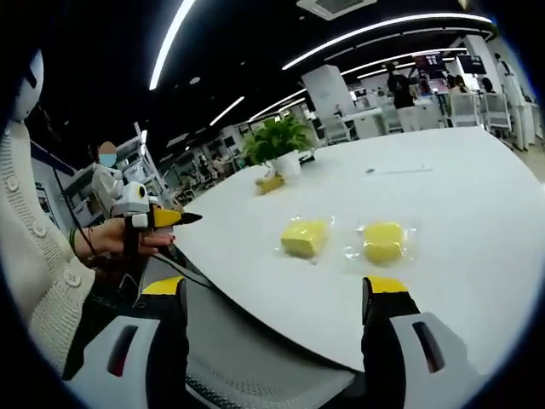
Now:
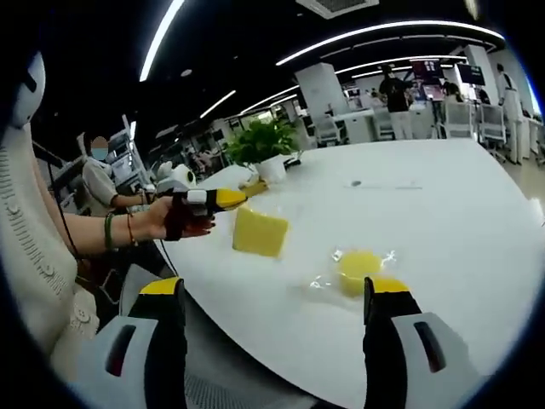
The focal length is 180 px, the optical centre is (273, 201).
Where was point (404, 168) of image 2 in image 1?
[414, 155]
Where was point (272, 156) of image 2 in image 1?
[287, 152]
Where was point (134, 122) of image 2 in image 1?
[145, 131]
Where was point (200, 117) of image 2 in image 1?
[210, 124]
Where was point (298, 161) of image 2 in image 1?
[312, 157]
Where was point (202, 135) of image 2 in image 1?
[212, 143]
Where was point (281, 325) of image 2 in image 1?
[310, 302]
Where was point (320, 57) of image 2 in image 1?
[325, 59]
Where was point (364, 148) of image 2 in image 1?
[375, 141]
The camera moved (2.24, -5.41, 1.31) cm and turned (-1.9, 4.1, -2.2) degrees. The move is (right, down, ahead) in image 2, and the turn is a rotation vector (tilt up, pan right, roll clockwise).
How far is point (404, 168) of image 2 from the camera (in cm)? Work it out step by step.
In image 1: (414, 155)
Lens distortion: too large to triangulate
Estimated depth ≈ 56.1 cm
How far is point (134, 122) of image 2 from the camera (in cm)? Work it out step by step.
In image 1: (145, 131)
Lens distortion: too large to triangulate
Estimated depth ≈ 311.6 cm
